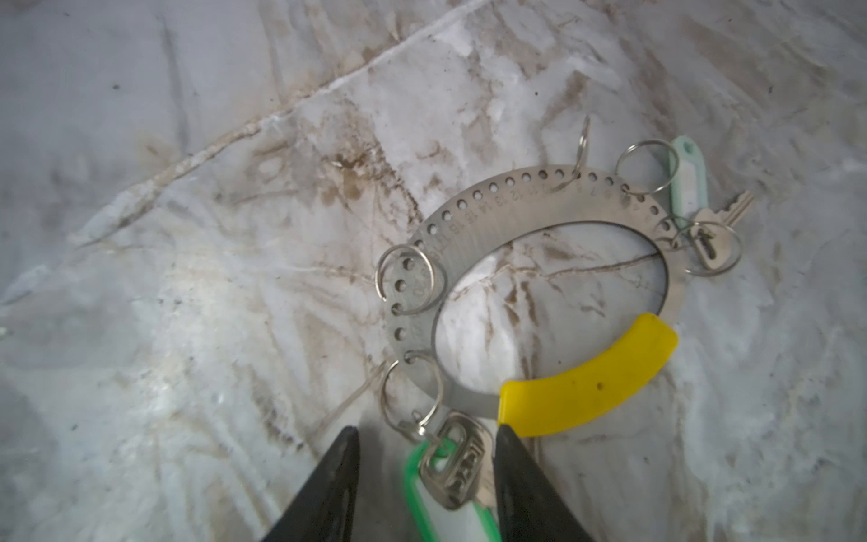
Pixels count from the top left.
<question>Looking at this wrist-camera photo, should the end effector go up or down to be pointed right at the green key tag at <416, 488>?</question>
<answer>down</answer>
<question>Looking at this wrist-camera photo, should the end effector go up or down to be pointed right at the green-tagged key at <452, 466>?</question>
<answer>down</answer>
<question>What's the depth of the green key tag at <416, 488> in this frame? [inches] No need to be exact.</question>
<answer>4</answer>
